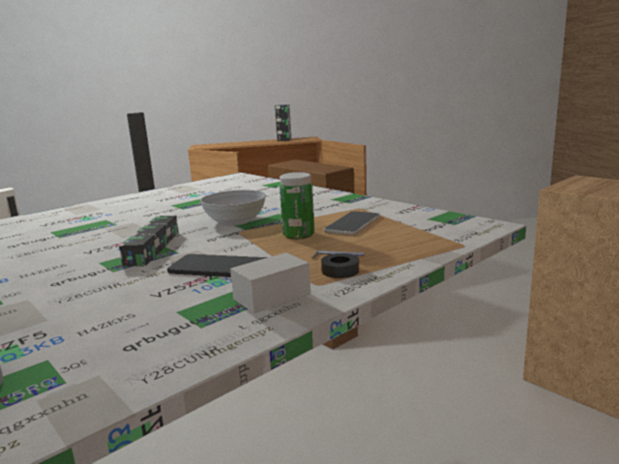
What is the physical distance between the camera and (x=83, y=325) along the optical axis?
657 mm

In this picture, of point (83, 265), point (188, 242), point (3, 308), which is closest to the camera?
point (3, 308)

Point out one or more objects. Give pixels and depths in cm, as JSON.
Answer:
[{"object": "phone", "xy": [352, 223], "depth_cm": 100.3}, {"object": "box", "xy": [270, 281], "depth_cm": 66.8}]

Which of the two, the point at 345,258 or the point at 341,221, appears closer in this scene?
the point at 345,258

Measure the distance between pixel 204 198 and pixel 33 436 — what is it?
690 millimetres

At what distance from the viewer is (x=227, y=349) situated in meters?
0.58

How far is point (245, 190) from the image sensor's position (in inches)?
44.87

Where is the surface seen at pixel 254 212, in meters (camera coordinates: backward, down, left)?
(-1.049, -0.041, 0.114)

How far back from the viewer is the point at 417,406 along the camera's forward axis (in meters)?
1.91

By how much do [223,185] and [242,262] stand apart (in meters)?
0.69

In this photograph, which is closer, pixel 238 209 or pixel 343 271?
pixel 343 271

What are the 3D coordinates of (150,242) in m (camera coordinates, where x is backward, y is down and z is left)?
(-0.878, 0.018, 0.277)

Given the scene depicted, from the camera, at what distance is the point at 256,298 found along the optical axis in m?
0.66

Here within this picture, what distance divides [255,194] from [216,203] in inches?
3.55

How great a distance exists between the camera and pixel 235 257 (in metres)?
0.85

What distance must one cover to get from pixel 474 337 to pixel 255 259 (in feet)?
5.96

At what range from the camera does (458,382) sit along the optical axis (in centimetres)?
204.1

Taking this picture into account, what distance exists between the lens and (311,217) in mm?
949
